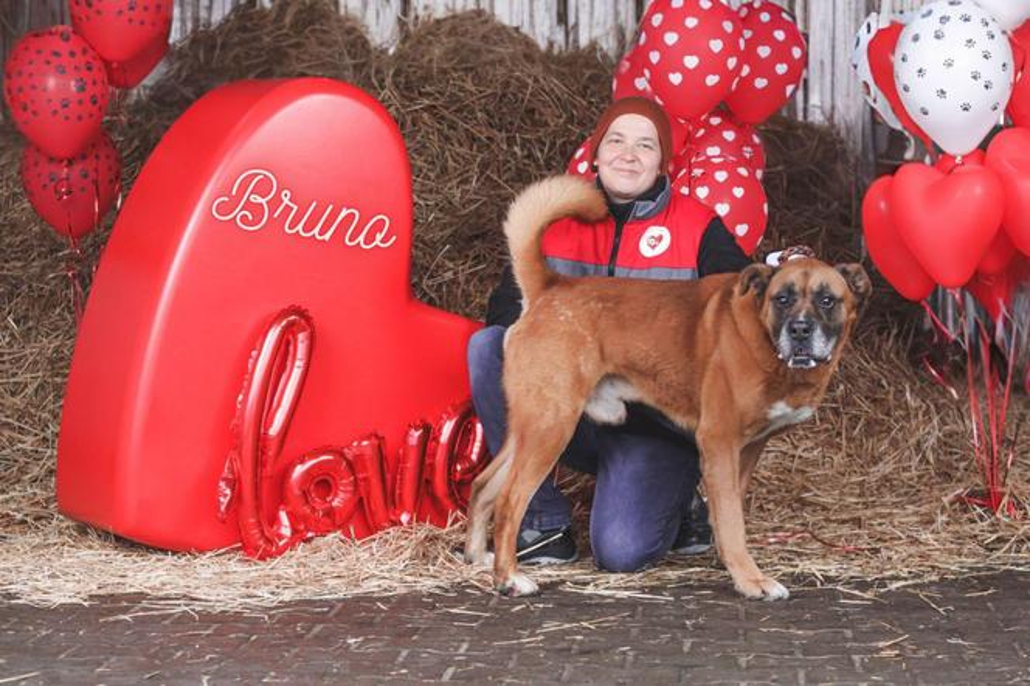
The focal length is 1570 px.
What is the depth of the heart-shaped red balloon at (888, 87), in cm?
474.2
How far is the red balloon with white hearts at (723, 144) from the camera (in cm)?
527.0
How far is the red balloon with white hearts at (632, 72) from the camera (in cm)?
528.9
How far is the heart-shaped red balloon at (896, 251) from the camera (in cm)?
465.2
